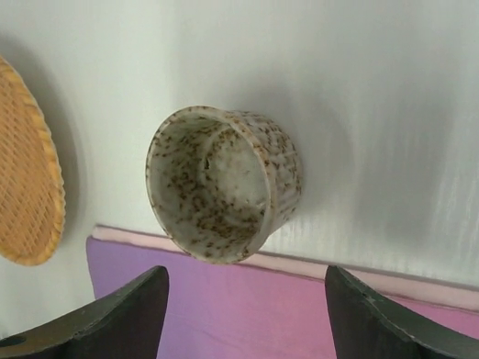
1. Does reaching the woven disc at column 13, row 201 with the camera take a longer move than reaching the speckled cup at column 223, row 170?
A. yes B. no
A.
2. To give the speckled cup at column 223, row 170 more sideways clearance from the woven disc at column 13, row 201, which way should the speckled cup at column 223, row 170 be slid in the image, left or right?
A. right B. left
A.
